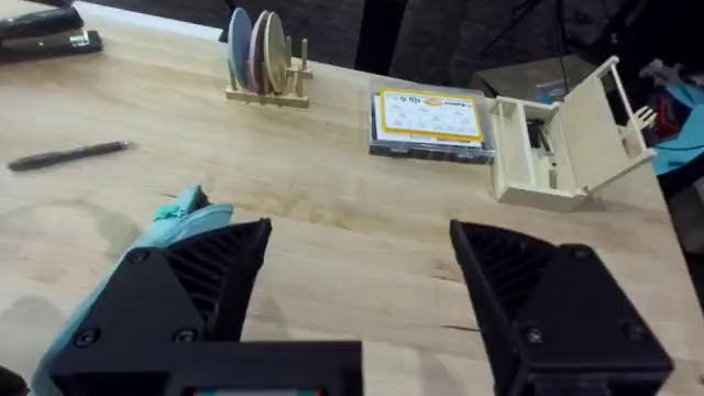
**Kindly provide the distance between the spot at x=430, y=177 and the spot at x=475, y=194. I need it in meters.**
approx. 0.071 m

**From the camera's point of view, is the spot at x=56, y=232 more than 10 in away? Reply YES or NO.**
YES

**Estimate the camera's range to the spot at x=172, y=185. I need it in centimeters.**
approx. 53.6 cm

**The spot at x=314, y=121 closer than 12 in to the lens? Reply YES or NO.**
NO

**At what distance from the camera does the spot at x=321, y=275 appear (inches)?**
approx. 19.7 in

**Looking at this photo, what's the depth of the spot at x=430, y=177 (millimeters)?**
approx. 607 mm

